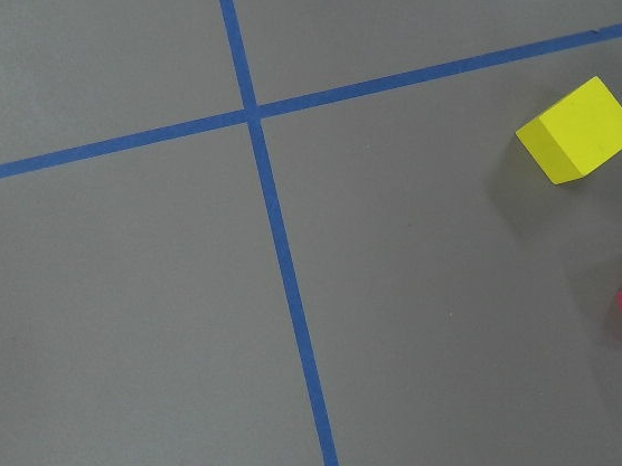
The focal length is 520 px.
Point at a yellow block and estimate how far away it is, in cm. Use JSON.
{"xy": [586, 127], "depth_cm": 34.2}
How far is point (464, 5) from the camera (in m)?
0.396
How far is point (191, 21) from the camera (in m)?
0.392
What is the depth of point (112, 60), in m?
0.390
